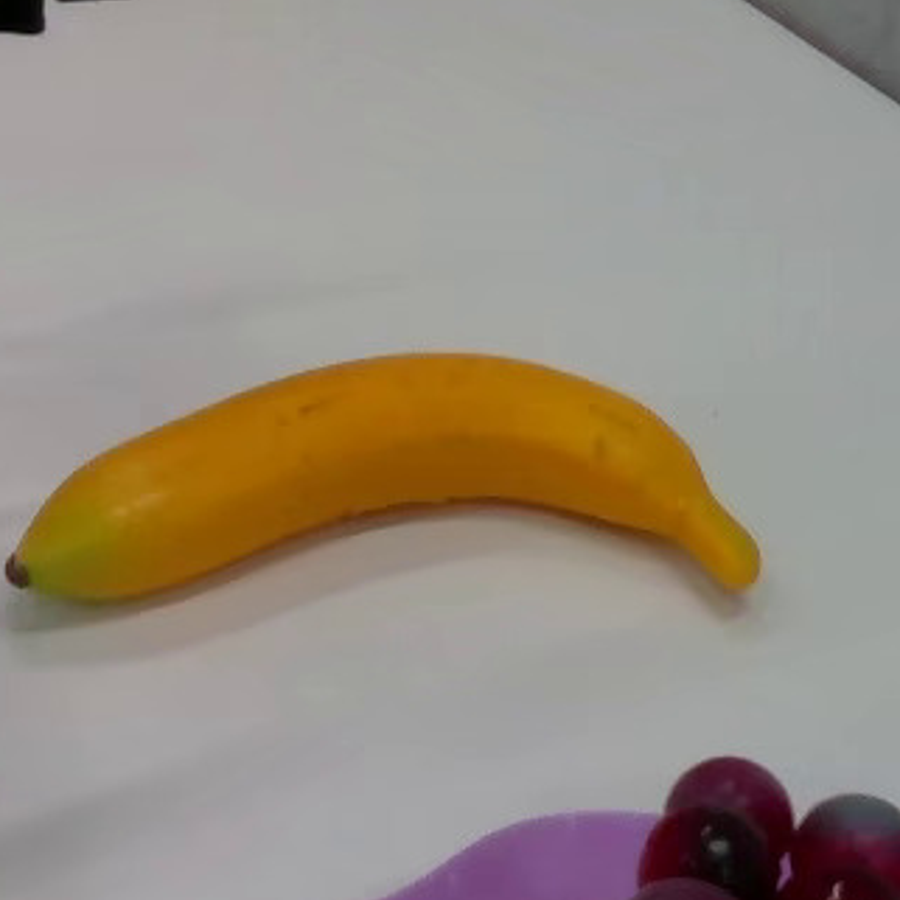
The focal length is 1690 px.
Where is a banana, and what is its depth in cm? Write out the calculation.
Pixel: (377, 464)
Opposite edges: (64, 482), (703, 471)
Size in pixels = sqrt((703 - 64)^2 + (482 - 471)^2) = 639 px
True size ≈ 17.2 cm
Depth = focal length * true size / size in pixels = 1690 * 17.2 / 639 = 45.5 cm
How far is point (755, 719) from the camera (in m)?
0.44
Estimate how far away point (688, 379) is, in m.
0.56
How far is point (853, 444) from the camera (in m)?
0.55
